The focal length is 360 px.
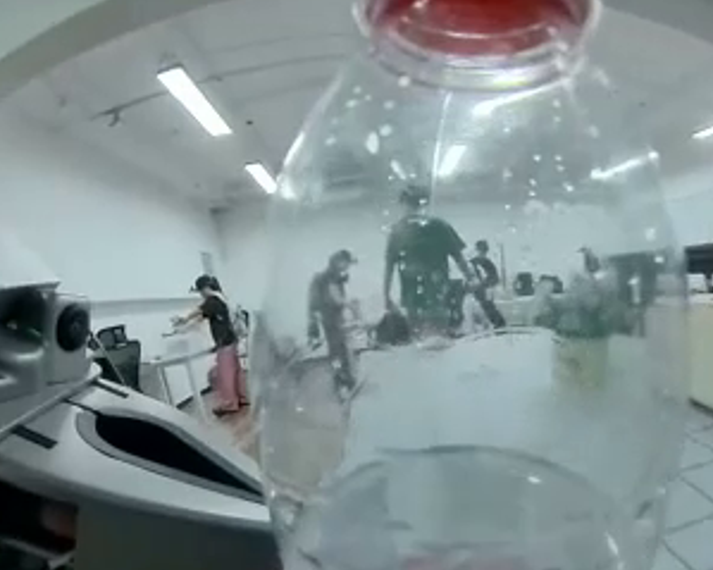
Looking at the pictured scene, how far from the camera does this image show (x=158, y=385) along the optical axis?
415.3 cm

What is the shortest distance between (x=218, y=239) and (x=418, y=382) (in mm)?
6783

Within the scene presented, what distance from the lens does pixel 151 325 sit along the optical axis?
4.417 metres

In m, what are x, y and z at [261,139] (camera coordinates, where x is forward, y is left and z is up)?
(4.917, 1.253, 1.874)

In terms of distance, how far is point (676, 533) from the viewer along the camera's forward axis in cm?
11.7

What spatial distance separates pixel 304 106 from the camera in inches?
171.45

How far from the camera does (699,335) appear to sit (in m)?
0.278

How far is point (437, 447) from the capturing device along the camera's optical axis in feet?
0.168

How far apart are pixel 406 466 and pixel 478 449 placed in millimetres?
12

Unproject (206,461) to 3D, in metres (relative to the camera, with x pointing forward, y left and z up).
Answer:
(0.130, 0.062, -0.063)

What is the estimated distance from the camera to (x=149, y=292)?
4.547 metres

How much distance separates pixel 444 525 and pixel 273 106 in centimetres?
483.5

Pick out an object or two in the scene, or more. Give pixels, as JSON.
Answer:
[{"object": "plastic water bottle", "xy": [470, 275]}]

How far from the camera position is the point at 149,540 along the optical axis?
0.082 m

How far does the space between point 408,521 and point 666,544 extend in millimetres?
198
